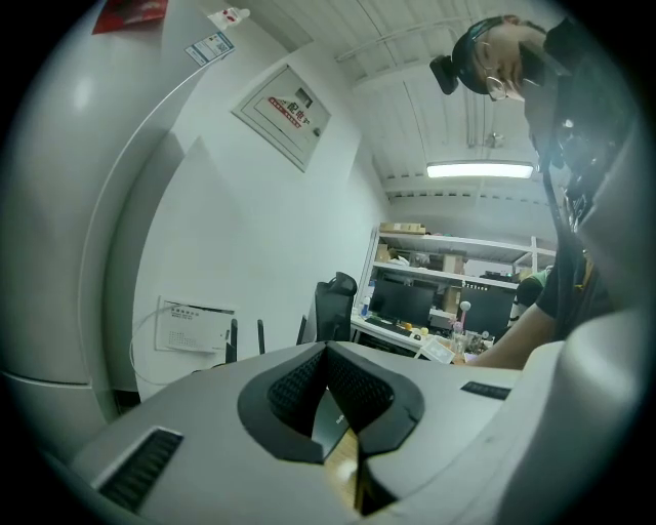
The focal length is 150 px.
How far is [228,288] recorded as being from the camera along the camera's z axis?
1.916 feet

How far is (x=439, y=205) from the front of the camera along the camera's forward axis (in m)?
2.159

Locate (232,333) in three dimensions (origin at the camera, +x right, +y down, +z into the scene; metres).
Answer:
(-0.151, 0.114, 0.212)

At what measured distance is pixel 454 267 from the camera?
5.358 feet

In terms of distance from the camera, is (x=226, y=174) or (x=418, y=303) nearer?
(x=226, y=174)

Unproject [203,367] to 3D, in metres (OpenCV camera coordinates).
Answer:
(-0.542, 0.464, 0.493)

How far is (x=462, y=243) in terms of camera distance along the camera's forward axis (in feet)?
4.723

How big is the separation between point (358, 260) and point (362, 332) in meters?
0.891

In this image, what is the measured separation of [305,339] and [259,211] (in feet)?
2.841

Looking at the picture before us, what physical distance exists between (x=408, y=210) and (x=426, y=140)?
123.9 cm

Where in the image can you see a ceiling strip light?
[479, 170]

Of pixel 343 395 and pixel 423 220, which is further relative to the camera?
pixel 423 220

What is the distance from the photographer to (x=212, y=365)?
0.524 metres

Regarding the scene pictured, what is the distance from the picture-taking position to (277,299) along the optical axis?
788 mm

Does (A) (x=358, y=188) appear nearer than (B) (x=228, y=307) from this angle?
No

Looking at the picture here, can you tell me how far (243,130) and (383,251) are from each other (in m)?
1.896

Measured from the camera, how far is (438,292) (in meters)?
1.882

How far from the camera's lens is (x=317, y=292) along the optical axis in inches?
40.33
